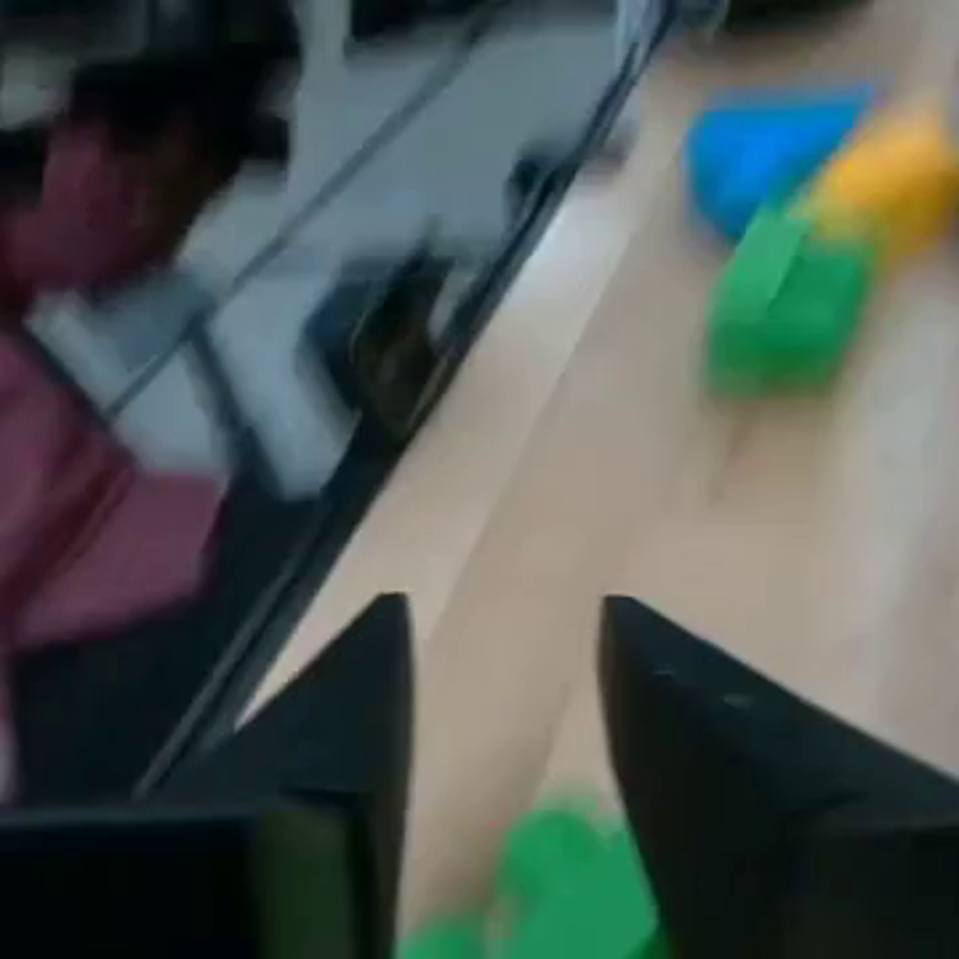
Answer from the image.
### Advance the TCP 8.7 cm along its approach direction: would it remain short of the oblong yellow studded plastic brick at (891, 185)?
yes

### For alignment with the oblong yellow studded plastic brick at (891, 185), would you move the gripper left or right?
right

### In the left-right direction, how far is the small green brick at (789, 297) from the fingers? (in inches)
3.8 in right

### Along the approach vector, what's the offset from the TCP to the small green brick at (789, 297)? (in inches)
around 6.6 in

